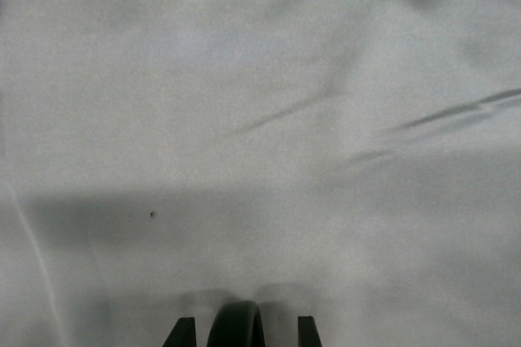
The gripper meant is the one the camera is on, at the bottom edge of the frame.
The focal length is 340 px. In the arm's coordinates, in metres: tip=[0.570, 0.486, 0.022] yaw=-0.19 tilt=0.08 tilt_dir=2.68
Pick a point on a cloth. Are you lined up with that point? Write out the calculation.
Cloth: at (332, 158)
Spot straight below the gripper: (246, 332)
Error right in the picture ≈ 0.043 m
Error up in the picture ≈ 0.083 m
Picture right, in the arm's axes = (cos(yaw), sin(yaw)) = (cos(-0.19), sin(-0.19)) = (0.982, -0.189)
Picture up, in the arm's axes = (-sin(yaw), cos(yaw)) = (0.189, 0.982)
Move = error right × picture right + error up × picture up = 0.043 × (0.982, -0.189) + 0.083 × (0.189, 0.982) = (0.058, 0.073) m
Target = tip + move = (0.570, 0.486) + (0.058, 0.073) = (0.628, 0.559) m
Distance to move = √(0.058² + 0.073²) = 0.093 m
Lined up (within 0.02 m)? 0.093 ≥ 0.02, so no
